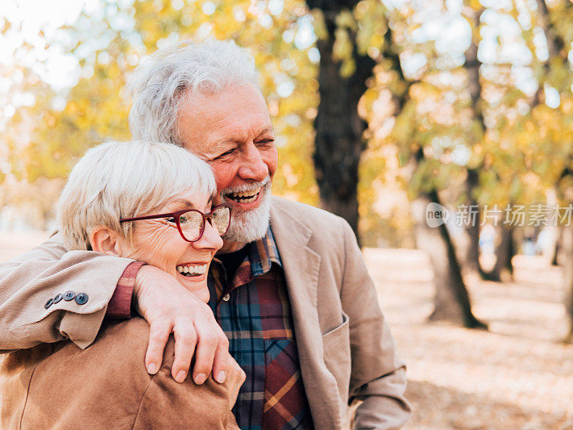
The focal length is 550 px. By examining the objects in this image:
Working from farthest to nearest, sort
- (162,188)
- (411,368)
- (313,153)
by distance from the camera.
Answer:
(411,368) → (313,153) → (162,188)

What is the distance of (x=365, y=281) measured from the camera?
7.44 feet

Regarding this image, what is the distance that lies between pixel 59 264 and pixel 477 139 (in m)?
5.41

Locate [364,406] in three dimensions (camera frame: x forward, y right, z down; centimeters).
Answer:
(222, 31, 77)

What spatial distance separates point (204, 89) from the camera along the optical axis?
198 cm

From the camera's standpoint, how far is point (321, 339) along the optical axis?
6.53ft

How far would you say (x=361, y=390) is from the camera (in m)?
2.30

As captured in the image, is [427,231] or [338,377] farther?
[427,231]

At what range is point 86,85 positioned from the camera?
8.24m

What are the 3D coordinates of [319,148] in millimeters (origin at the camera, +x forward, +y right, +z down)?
(5421, 324, -656)

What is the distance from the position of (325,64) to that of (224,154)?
3855mm

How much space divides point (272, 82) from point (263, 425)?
21.0 ft

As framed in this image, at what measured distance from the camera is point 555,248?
20738 millimetres

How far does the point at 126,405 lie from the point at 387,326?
4.38 ft

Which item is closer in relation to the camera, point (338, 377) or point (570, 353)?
point (338, 377)

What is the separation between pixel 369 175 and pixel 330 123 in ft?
14.1

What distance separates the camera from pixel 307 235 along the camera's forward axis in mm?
2188

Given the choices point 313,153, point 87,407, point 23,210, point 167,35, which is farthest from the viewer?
point 23,210

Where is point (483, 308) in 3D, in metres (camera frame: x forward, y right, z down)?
(13.53, 4.82, 2.28)

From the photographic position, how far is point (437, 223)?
1020cm

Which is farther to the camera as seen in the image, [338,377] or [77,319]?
[338,377]

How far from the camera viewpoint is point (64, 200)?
5.26 ft

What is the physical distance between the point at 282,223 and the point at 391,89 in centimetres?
630
